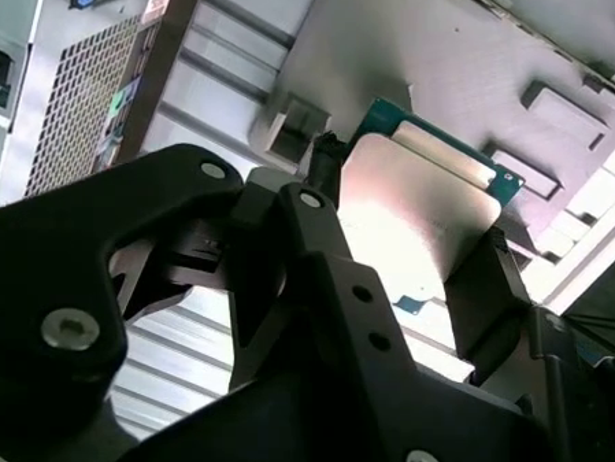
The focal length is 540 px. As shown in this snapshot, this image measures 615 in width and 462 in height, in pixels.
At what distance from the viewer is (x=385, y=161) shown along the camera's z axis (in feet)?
0.477

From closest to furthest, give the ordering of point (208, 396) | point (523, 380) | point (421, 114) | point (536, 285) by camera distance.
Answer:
point (523, 380)
point (421, 114)
point (536, 285)
point (208, 396)

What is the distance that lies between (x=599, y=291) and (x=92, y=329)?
1.528 meters

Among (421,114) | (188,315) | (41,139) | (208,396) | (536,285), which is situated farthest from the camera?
(208,396)

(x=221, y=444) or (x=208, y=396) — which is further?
(x=208, y=396)

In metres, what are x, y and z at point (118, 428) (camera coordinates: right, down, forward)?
(-0.024, 0.025, 0.069)

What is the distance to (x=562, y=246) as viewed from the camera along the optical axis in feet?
1.297

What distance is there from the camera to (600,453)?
77 mm

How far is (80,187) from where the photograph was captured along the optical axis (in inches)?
3.62

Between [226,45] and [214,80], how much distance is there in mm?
24

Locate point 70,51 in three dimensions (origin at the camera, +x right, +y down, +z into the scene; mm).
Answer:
(-92, -70, 221)

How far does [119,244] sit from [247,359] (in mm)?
34

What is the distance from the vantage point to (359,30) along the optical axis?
32.8 centimetres

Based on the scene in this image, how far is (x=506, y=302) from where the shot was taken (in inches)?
4.88

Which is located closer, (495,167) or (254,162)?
(495,167)

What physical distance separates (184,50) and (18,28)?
17.5 cm

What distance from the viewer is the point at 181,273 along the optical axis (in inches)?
4.31

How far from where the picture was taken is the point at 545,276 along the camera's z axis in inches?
16.15

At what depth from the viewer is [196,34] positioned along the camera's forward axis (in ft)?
1.137

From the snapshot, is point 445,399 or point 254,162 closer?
point 445,399

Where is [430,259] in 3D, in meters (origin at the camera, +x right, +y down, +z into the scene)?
(0.035, 0.008, 0.151)

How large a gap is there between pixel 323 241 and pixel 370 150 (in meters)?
0.053

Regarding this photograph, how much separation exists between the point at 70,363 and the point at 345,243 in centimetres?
5.5
